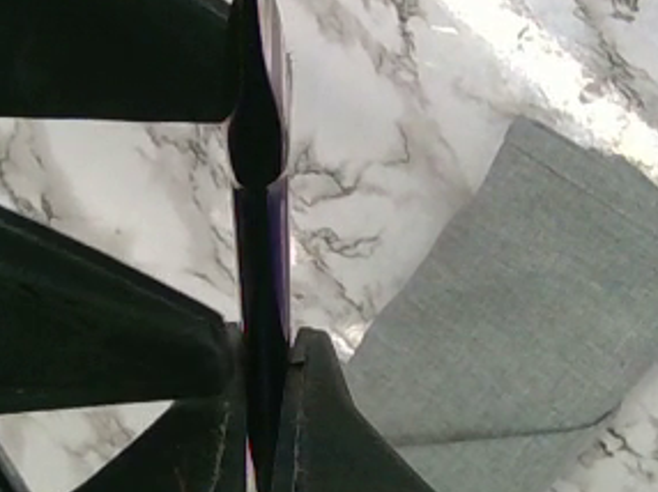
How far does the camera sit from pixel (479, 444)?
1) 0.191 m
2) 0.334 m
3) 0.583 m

2)

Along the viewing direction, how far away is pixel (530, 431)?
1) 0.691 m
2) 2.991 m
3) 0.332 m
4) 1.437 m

3)

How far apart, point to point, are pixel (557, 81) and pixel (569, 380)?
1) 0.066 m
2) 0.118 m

2)

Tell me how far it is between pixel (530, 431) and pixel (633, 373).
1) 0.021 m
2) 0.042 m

2)

